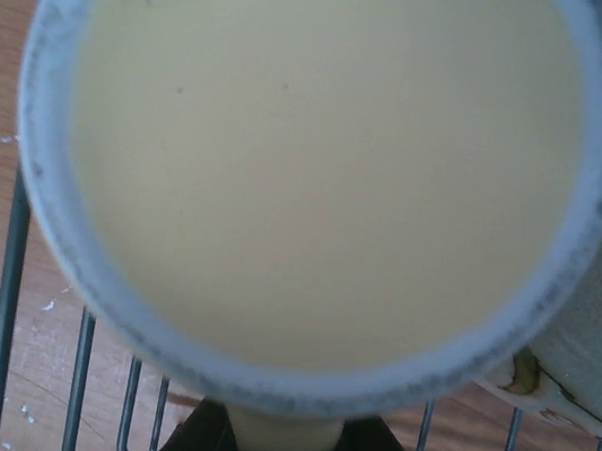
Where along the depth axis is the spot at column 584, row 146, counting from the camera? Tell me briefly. Depth: 5.2 centimeters.
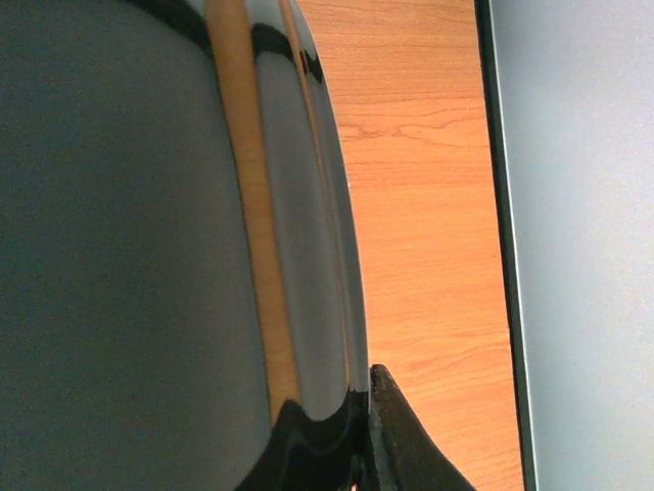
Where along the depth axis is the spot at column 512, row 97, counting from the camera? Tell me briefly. Depth: 39.6 centimeters.
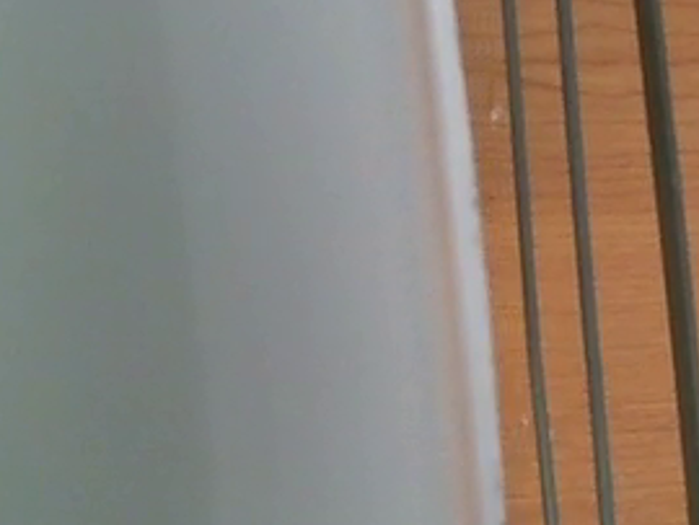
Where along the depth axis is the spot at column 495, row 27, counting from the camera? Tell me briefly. Depth: 32.4 centimeters.
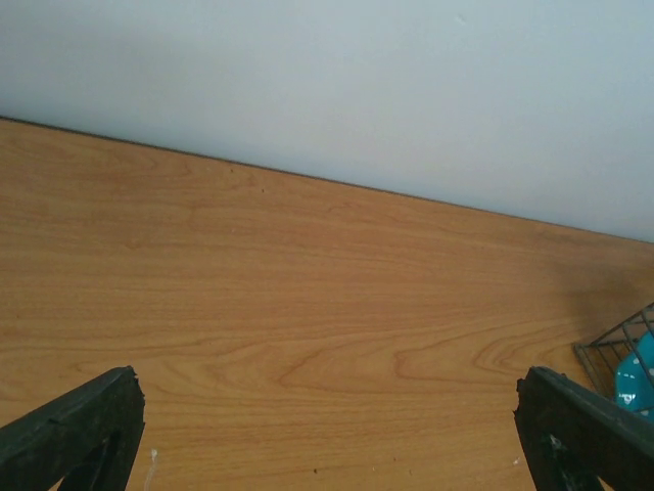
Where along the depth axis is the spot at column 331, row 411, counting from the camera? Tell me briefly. Depth: 30.4 centimeters.
